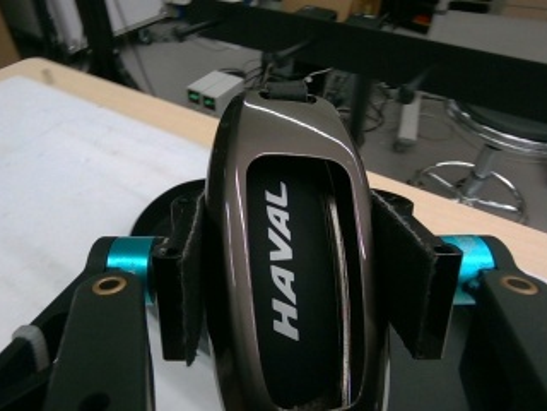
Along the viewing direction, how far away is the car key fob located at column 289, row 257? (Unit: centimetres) It's 9 cm away.
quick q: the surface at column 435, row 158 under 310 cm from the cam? yep
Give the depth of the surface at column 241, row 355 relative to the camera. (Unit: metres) Somewhere near 0.08 m.
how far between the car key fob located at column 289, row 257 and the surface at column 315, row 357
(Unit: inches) 1 in or so.
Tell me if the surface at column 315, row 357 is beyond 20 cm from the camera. nope
